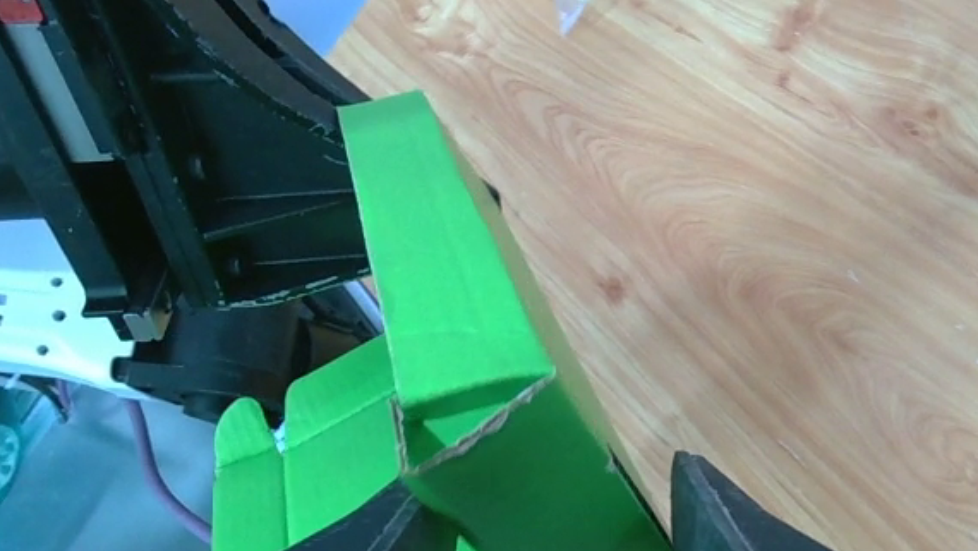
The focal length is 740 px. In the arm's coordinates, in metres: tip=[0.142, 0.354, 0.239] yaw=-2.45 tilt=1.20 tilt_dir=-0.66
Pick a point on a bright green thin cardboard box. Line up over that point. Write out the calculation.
Bright green thin cardboard box: at (455, 409)
Spot straight below the gripper: (787, 538)
Gap right in the picture ≈ 0.015 m (as if seen from straight overhead; perspective puts the point's pixel left of the landing spot)
Gap up in the picture ≈ 0.004 m
Picture right, in the arm's axes = (cos(yaw), sin(yaw)) = (cos(-2.45), sin(-2.45)) = (-0.770, -0.638)
Picture up, in the arm's axes = (-sin(yaw), cos(yaw)) = (0.638, -0.770)
Move = gap right * picture right + gap up * picture up = 0.015 * (-0.770, -0.638) + 0.004 * (0.638, -0.770) = (-0.009, -0.013) m
Goal = tip + move = (0.142, 0.354) + (-0.009, -0.013) = (0.133, 0.341) m
Distance to move = sqrt((-0.009)^2 + (-0.013)^2) = 0.016 m
Lined up before moving (within 0.02 m)? 0.016 < 0.02, so yes
